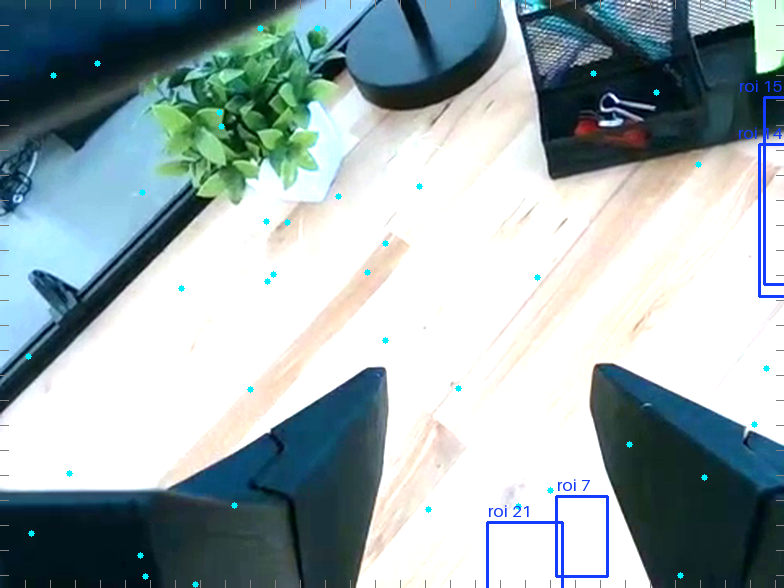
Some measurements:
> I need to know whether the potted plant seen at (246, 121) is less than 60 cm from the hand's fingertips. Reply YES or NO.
YES.
